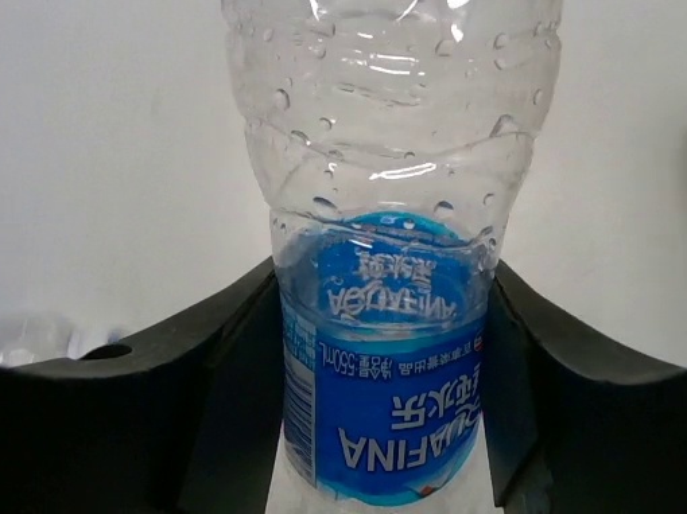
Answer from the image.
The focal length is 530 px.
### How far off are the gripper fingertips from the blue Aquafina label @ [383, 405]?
Around 5.6 cm

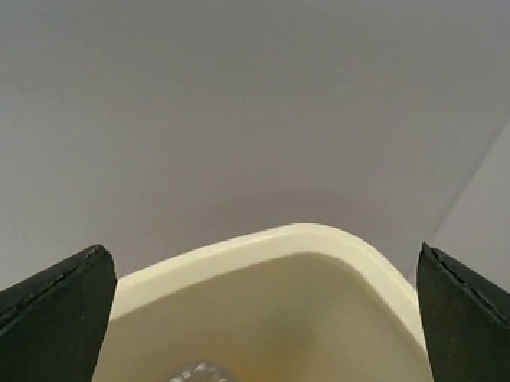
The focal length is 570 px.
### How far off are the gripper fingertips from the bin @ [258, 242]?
Around 16.5 cm

